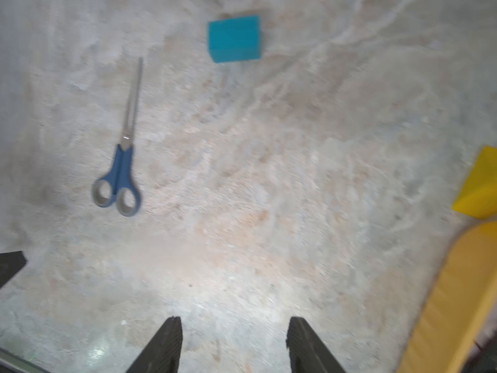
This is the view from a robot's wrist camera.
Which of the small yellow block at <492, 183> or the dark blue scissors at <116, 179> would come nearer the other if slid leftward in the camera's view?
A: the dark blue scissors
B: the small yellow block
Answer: B
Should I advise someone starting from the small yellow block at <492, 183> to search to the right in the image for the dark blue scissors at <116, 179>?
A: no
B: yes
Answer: A
